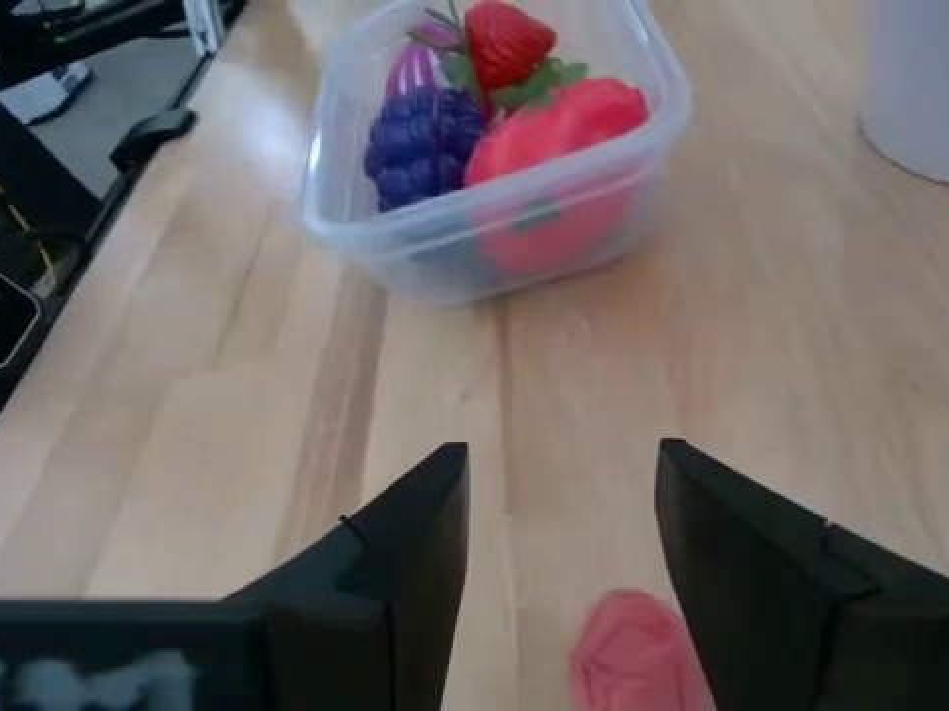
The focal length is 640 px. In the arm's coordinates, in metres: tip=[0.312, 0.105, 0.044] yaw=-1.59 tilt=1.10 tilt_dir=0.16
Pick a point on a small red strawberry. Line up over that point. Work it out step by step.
Small red strawberry: at (511, 40)
Going straight down, the gripper lands at: (624, 586)
Error right in the picture ~ -0.010 m
Error up in the picture ~ 0.188 m
Picture right, in the arm's axes = (cos(yaw), sin(yaw)) = (cos(-1.59), sin(-1.59)) = (-0.019, -1.000)
Picture up, in the arm's axes = (-sin(yaw), cos(yaw)) = (1.000, -0.019)
Move = error right * picture right + error up * picture up = -0.010 * (-0.019, -1.000) + 0.188 * (1.000, -0.019) = (0.188, 0.006) m
New position = tip + move = (0.312, 0.105) + (0.188, 0.006) = (0.500, 0.111) m
Distance to move = sqrt(0.188**2 + 0.006**2) = 0.188 m
Lined up before the move (within 0.02 m)? 0.188 >= 0.02, so no
